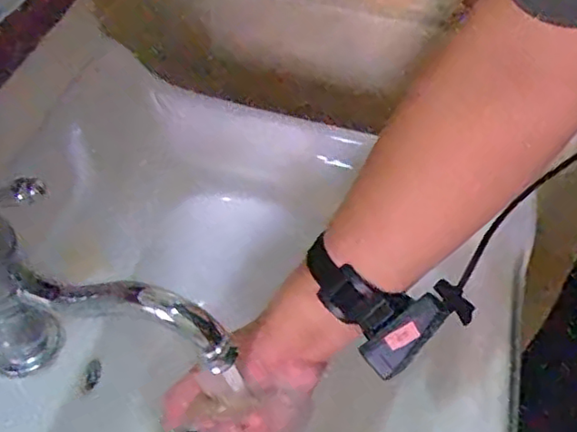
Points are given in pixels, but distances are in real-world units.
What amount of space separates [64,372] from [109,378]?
4.2 cm

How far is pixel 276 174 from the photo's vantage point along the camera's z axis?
0.684 m

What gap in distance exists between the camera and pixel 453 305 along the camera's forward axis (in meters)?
0.474

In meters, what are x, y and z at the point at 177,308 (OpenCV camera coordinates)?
(-0.076, 0.063, 0.439)

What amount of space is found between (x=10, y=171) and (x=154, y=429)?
0.281m

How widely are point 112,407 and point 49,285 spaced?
0.182 metres

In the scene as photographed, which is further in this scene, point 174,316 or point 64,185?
point 64,185

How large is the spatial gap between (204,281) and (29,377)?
0.197 m

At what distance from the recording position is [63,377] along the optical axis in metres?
0.565

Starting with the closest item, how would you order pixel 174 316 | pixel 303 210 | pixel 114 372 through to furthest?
pixel 174 316 < pixel 114 372 < pixel 303 210

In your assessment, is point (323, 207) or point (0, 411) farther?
point (323, 207)

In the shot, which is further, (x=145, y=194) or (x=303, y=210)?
(x=303, y=210)

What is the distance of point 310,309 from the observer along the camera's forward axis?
504mm

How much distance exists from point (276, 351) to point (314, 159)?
0.262m

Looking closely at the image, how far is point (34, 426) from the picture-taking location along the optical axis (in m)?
0.555

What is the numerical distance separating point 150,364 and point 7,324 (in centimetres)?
13.8

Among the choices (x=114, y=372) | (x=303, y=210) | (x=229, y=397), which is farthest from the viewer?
(x=303, y=210)

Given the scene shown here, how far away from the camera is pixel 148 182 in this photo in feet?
1.954

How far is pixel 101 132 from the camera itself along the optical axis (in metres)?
0.525

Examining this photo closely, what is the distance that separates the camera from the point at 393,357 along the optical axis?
0.475 metres

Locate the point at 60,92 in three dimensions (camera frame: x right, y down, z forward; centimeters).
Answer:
(-16.4, -8.9, 45.9)

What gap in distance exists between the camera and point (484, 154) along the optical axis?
1.468 feet

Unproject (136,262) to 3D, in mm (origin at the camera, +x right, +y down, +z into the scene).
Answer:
(-146, 45, 620)
